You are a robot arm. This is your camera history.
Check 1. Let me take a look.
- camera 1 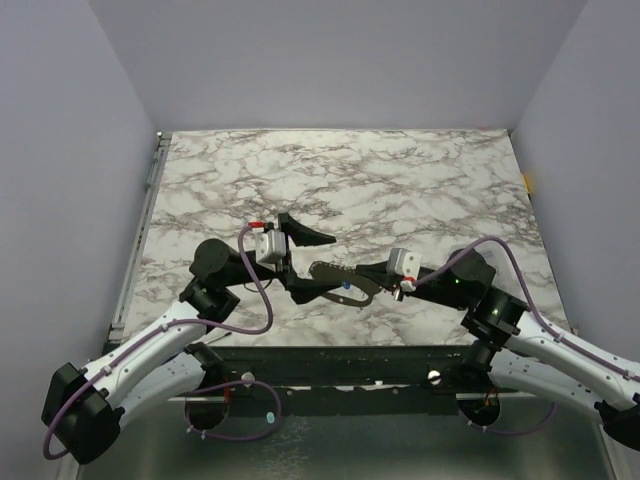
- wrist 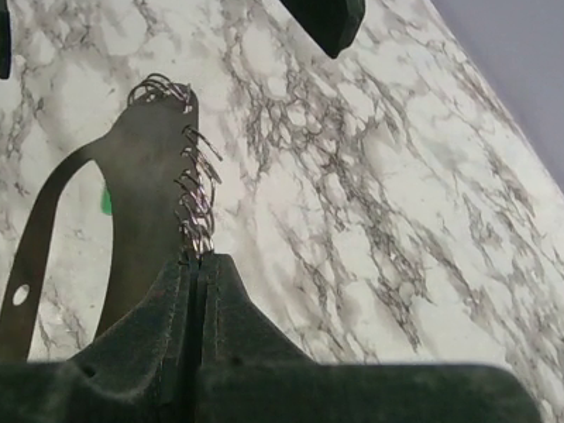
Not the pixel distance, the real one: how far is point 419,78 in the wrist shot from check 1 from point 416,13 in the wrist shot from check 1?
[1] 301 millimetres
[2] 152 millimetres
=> [2] 152 millimetres
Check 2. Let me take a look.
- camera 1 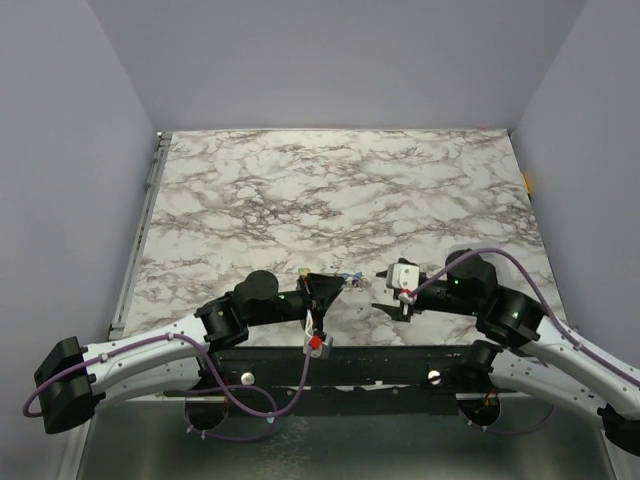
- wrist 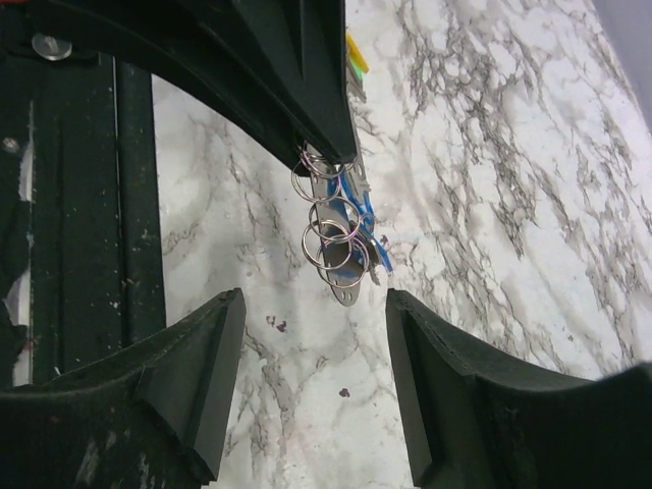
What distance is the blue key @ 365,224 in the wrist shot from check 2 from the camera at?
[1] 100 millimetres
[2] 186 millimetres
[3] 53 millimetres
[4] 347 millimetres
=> [2] 186 millimetres
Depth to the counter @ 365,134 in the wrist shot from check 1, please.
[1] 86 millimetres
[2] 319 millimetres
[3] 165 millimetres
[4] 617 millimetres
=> [4] 617 millimetres
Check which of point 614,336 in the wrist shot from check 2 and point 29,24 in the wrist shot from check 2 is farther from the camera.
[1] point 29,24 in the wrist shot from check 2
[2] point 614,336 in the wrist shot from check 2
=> [2] point 614,336 in the wrist shot from check 2
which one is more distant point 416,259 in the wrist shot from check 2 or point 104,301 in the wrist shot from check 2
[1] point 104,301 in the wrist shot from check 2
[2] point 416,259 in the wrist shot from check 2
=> [2] point 416,259 in the wrist shot from check 2
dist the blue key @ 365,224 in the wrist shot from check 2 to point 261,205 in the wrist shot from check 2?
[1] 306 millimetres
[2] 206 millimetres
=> [2] 206 millimetres
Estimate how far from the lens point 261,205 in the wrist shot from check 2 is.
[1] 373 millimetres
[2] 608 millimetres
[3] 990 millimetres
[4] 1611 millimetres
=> [1] 373 millimetres
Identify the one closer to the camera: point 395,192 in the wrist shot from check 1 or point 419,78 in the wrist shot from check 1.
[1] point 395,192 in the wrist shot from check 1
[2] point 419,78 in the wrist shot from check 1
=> [1] point 395,192 in the wrist shot from check 1
